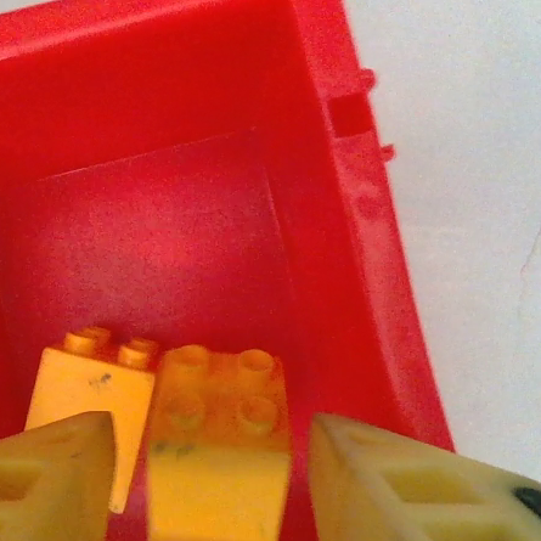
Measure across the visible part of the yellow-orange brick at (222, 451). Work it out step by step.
True span ~ 3.0 cm
Edges: (148, 448), (289, 454)
Span in the image = sqrt((289 - 148)**2 + (454 - 448)**2) = 141 px
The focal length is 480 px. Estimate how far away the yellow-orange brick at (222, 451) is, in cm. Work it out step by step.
Depth = focal length * true span / span in the image = 480 * 3.0 / 141 = 10.2 cm
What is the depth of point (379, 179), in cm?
8.5
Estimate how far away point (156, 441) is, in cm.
10.3
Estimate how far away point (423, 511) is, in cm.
6.0
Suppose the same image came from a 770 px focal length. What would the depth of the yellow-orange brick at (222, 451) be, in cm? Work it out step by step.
Depth = focal length * true span / span in the image = 770 * 3.0 / 141 = 16.4 cm
